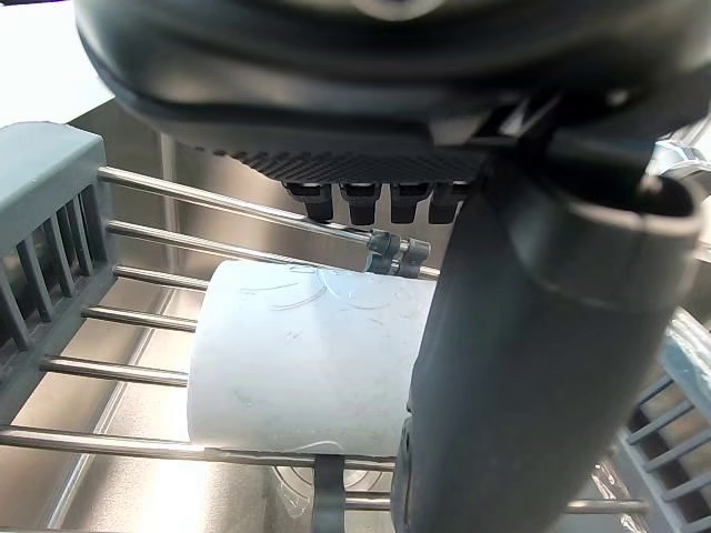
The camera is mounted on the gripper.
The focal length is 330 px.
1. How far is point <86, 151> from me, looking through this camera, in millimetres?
146
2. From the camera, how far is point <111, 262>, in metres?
0.183
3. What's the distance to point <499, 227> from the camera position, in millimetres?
49
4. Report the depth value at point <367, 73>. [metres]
0.040
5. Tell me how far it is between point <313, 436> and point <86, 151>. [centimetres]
15.8
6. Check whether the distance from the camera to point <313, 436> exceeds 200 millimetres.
no
